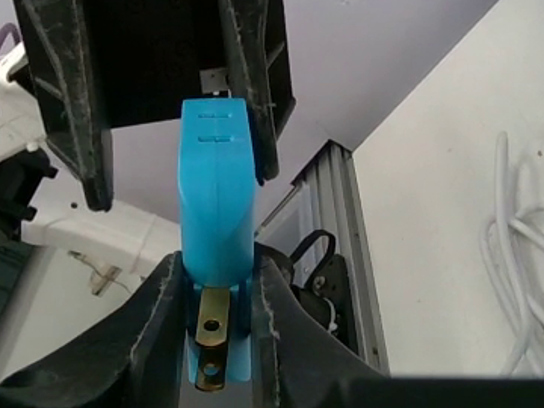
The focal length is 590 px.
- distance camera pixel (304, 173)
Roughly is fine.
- 92 centimetres
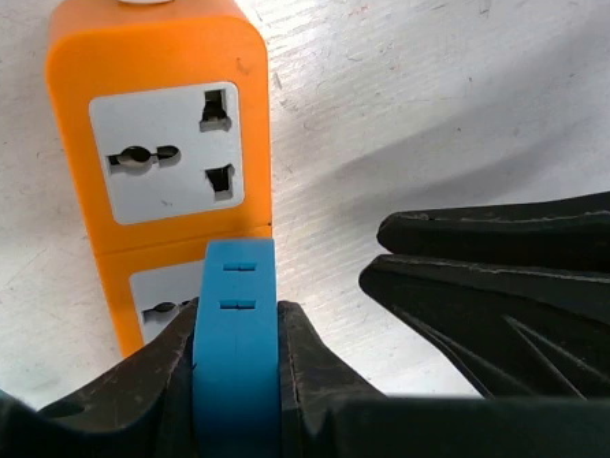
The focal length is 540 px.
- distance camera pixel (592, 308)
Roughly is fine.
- 11 centimetres
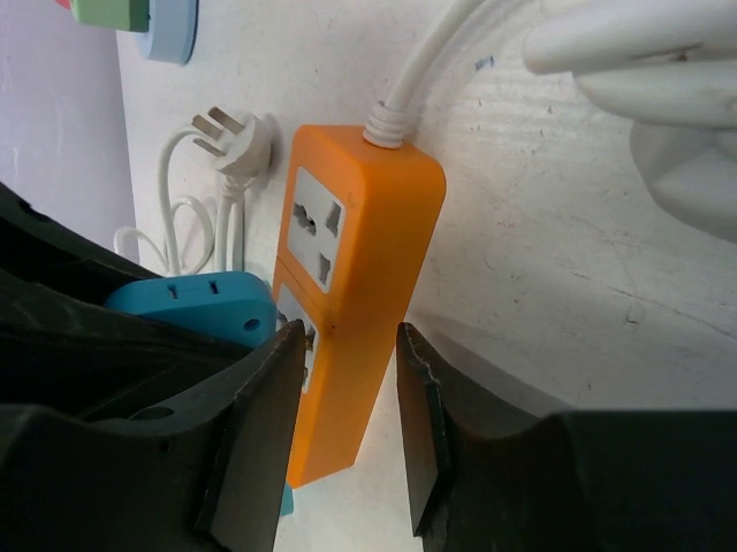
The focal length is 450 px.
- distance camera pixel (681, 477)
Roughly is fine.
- 3 centimetres
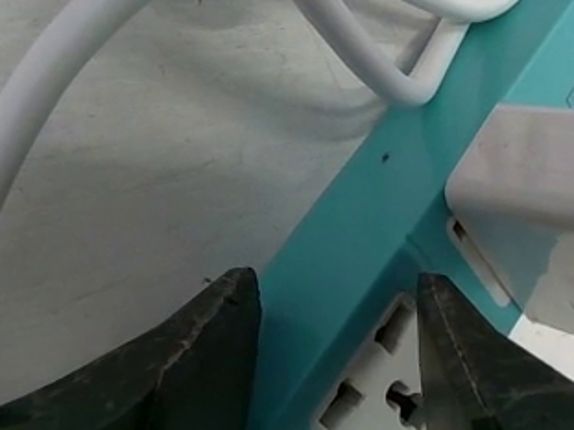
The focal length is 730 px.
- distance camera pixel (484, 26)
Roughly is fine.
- 17 centimetres
